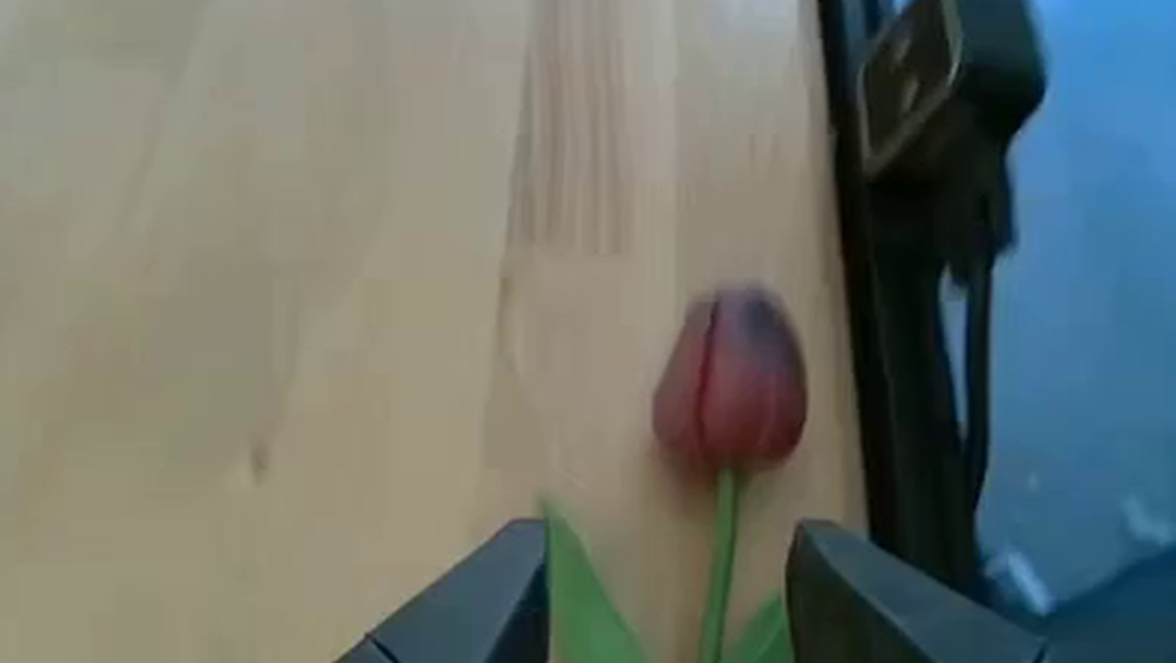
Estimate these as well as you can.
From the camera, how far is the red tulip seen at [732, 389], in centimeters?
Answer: Roughly 22.4 centimeters.
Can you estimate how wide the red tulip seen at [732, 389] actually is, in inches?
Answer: My estimate is 1.4 inches.
